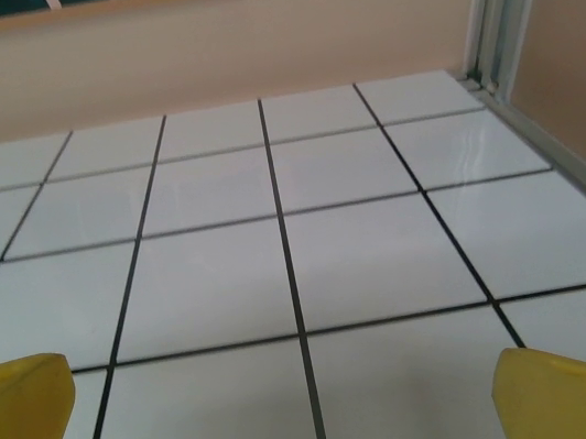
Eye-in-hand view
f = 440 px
Between the spot at (x=579, y=338) and the spot at (x=321, y=163), which is nearer the lens?
1) the spot at (x=321, y=163) 2) the spot at (x=579, y=338)
2)
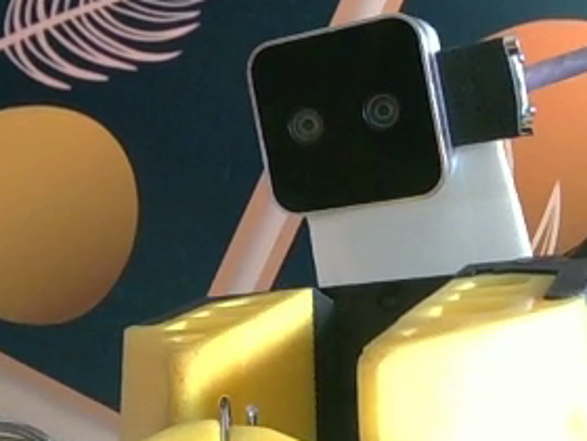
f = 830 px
Between the spot at (x=508, y=376) and the spot at (x=370, y=244), which is nearer the lens?
1) the spot at (x=370, y=244) 2) the spot at (x=508, y=376)
2)
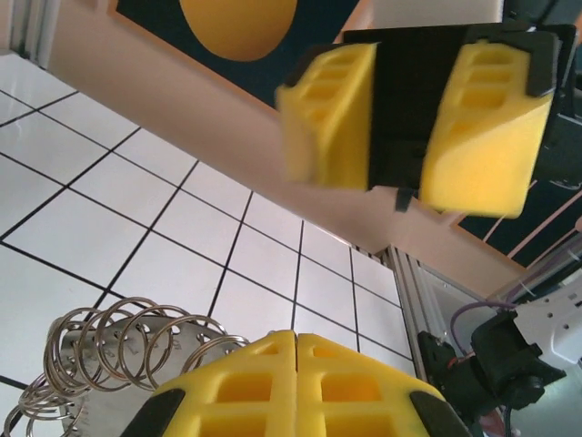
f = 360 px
Between the spot at (x=71, y=243) and the spot at (x=320, y=165), which is nearer the lens?
1) the spot at (x=71, y=243) 2) the spot at (x=320, y=165)
2)
